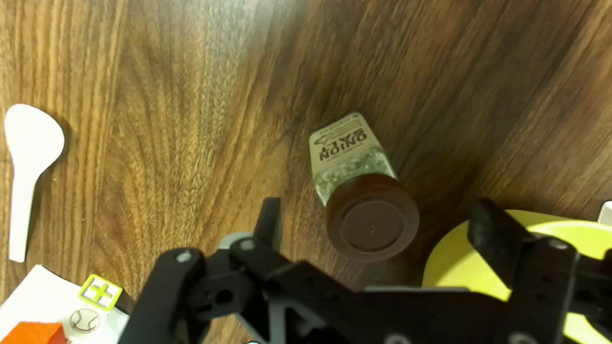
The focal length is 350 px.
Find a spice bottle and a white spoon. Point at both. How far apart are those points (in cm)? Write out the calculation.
Spice bottle: pixel (354, 147), depth ~ 19.1 cm
White spoon: pixel (33, 143), depth ~ 24.4 cm
Gap across the image ~ 21.6 cm
Depth gap = 24.4 - 19.1 = 5.3 cm
Distance = sqrt(gap across the image**2 + depth gap**2) = sqrt(21.6**2 + 5.3**2) = 22.2 cm
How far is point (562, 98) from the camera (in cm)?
25.5
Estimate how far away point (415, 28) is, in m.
0.230
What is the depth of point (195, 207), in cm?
28.0
